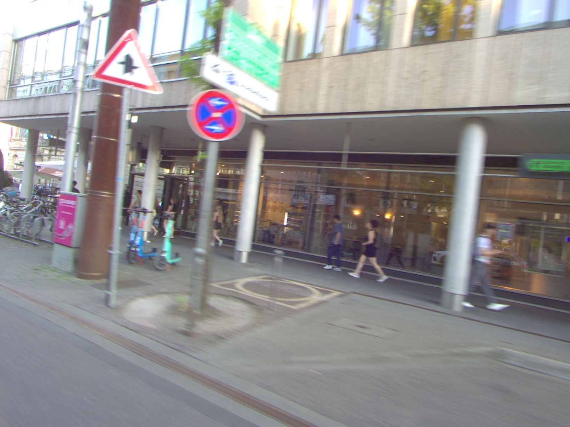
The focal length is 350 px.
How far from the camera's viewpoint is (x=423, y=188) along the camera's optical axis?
14929mm

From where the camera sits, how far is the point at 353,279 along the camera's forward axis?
9.54 meters

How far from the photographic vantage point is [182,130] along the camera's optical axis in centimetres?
1227

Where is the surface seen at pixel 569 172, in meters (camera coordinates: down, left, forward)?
(-0.71, -5.08, 5.98)

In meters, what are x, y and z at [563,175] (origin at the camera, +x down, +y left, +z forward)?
(-0.66, -5.05, 6.08)

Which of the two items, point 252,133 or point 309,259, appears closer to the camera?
point 252,133

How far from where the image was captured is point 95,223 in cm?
641

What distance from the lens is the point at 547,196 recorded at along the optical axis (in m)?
8.70

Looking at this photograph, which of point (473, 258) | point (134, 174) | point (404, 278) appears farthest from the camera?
point (134, 174)

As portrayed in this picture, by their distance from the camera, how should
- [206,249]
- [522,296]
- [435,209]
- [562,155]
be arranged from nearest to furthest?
1. [206,249]
2. [562,155]
3. [522,296]
4. [435,209]

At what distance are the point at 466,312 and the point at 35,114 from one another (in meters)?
15.9

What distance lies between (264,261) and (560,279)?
8.60 meters

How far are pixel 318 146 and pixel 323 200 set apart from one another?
250cm

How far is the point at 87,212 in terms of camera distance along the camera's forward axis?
254 inches

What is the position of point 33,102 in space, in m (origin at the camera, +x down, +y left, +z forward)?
(-4.08, 9.59, 14.24)

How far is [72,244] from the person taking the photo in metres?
6.82

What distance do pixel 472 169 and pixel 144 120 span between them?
9636mm

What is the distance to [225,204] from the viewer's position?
22.8 m

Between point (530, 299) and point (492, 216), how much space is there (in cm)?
250

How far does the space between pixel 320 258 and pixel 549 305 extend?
21.8 feet

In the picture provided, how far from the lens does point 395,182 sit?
1423 centimetres

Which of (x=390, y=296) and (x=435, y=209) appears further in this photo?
(x=435, y=209)

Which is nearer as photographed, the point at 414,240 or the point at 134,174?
the point at 414,240
